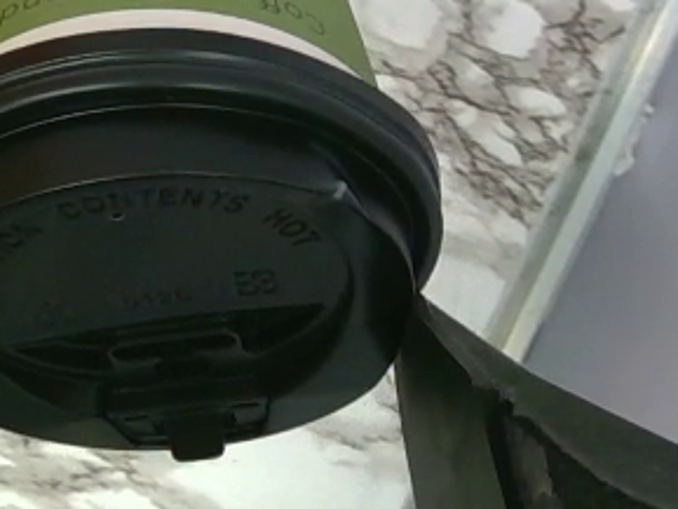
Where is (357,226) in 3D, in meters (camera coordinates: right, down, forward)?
(0.002, -0.004, 0.123)

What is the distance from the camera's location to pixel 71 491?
15.59 inches

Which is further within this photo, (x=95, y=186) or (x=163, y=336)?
(x=163, y=336)

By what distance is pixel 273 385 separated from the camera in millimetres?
150

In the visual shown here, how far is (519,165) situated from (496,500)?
295mm

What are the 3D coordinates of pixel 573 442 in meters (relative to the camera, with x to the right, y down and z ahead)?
(0.022, 0.018, 0.092)

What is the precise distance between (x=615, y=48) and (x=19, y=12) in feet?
0.983

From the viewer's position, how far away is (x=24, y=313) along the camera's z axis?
0.125 meters

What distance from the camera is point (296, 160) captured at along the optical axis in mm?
117

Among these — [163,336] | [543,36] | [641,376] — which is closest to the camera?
[163,336]

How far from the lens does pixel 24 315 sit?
0.125 meters

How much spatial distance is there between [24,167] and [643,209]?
0.348 meters

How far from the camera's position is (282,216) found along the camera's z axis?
4.67 inches

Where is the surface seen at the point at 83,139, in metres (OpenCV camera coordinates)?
(-0.031, -0.014, 0.110)

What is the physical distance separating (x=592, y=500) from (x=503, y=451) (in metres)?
0.021

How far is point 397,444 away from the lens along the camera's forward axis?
0.423 meters

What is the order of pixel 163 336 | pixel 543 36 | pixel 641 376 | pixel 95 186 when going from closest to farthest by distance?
pixel 95 186 < pixel 163 336 < pixel 543 36 < pixel 641 376

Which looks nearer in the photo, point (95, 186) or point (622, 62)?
point (95, 186)

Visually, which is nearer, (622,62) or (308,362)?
(308,362)

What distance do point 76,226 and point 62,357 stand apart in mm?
29

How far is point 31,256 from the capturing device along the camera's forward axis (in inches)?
4.59

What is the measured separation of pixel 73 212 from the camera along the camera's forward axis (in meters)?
0.111
